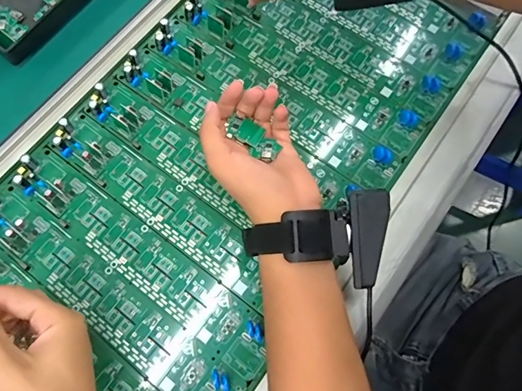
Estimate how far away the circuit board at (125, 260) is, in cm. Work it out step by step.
Opposite edges: (27, 156), (262, 365)
Actual size ≈ 27.6 cm
Size in pixels = √((262 - 27)² + (365 - 156)²) = 314 px
Focal length ≈ 400 px
Depth = focal length · actual size / size in pixels = 400 · 27.6 / 314 = 35.2 cm
